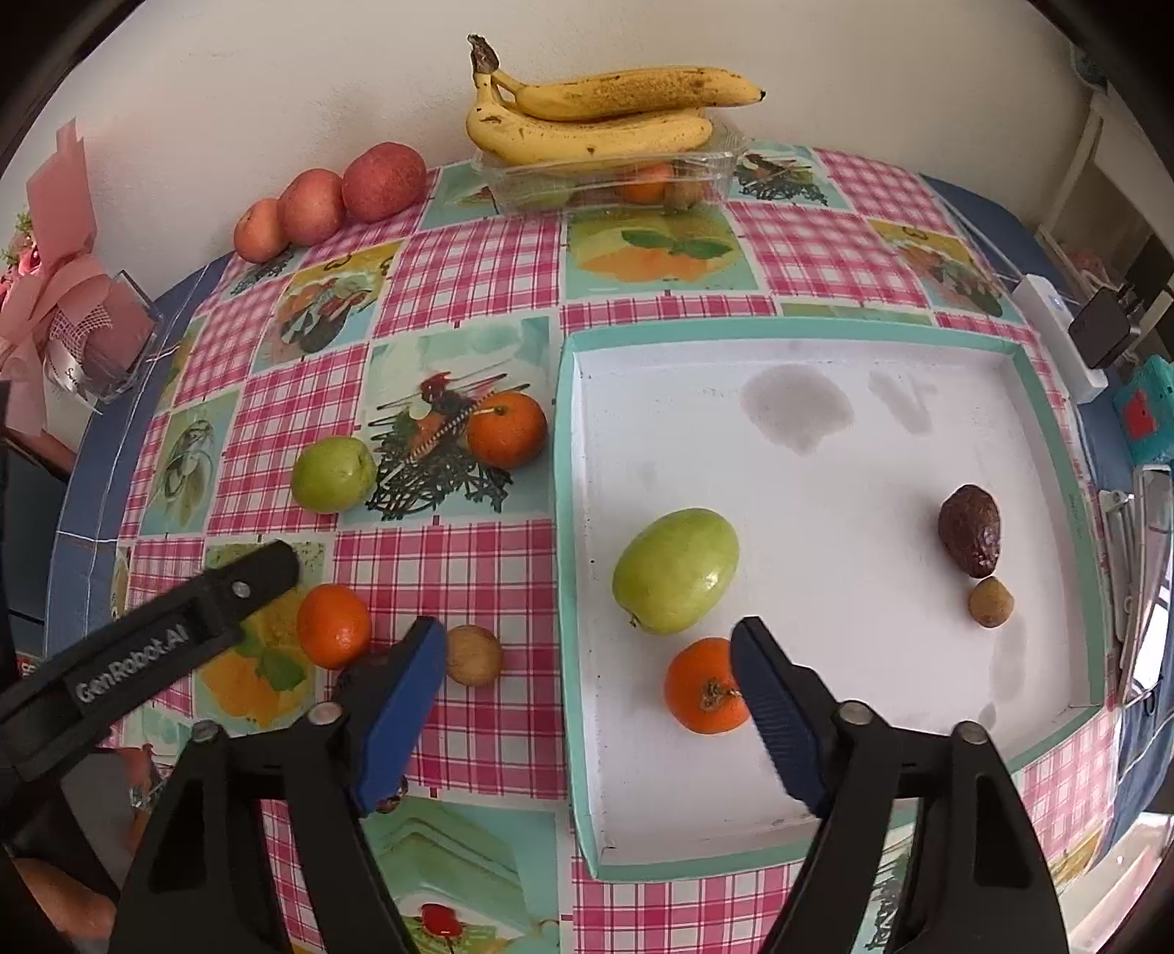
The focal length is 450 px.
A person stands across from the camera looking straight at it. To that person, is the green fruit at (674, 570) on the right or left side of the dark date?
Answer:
Right
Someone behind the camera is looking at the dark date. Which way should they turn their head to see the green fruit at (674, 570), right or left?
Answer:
Left
